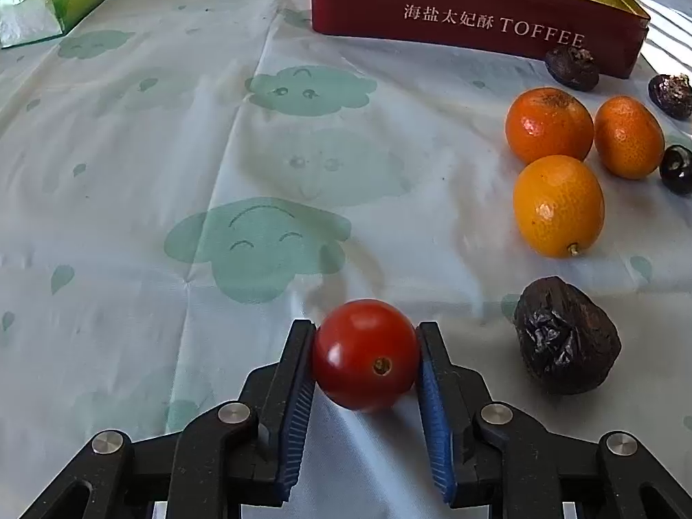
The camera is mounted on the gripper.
Q: Jaw opening for the red tomato?
A: 2.7 cm
Q: Depth of the red tomato from the viewer?
A: 9.9 cm
Q: Tell me how far it is between the wrinkled dark brown round fruit seen at (568, 341) and the red tomato seen at (366, 345).
A: 5.5 cm
